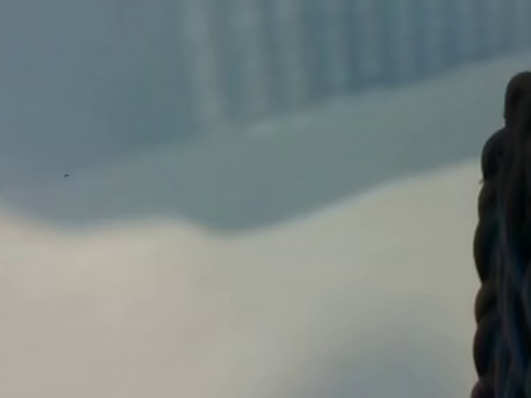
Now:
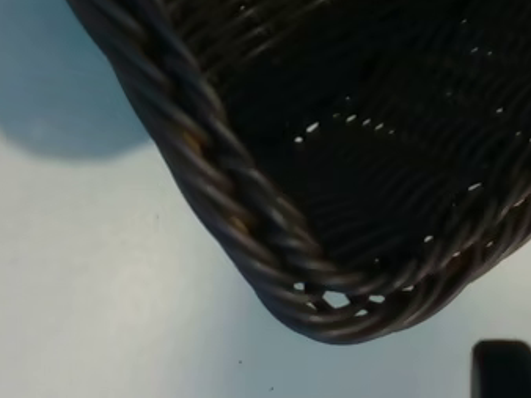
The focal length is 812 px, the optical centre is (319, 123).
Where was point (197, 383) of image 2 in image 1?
out of view
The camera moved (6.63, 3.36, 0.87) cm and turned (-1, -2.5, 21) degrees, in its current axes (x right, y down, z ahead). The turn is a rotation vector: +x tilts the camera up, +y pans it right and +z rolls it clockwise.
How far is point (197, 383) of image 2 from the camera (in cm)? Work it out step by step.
In image 1: out of view, so can't triangulate
Depth by eye ≈ 19.7 cm
